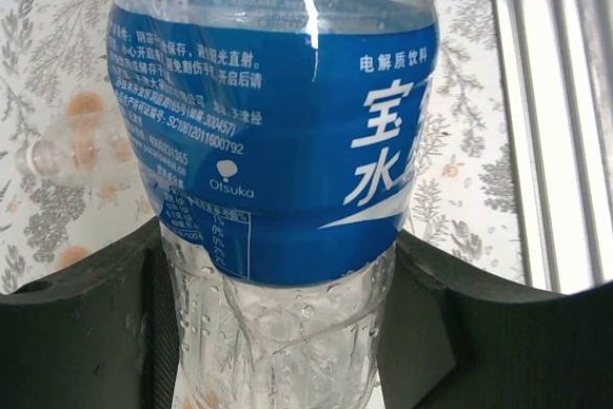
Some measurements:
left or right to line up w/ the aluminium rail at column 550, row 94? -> right
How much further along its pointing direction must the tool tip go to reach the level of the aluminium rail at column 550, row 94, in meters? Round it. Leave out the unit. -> 0.17
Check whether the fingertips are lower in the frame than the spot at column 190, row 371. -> no
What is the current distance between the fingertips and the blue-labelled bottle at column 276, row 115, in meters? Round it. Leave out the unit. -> 0.09
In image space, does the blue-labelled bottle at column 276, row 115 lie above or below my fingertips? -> above
